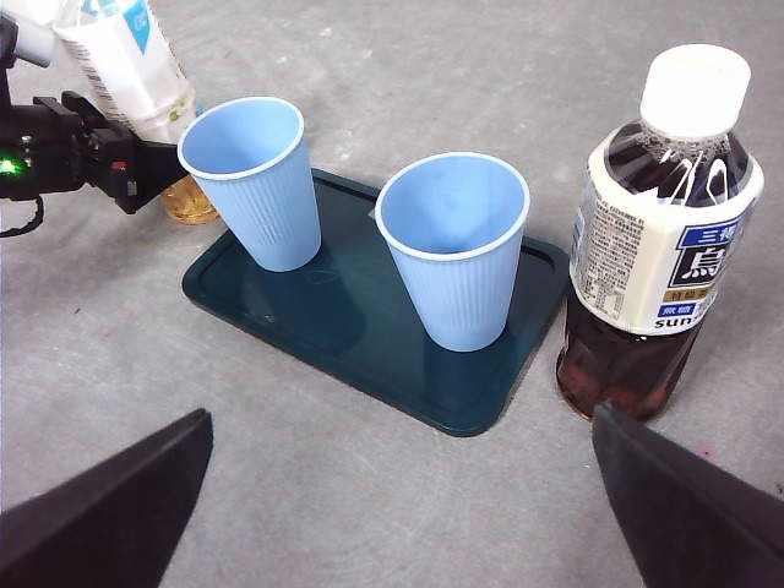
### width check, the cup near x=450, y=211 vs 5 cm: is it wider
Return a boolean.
True

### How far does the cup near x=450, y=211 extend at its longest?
close to 11.2 cm

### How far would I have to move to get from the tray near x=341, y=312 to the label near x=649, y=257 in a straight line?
I'd say 22.9 cm.

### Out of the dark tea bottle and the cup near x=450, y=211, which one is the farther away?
Farther: the cup

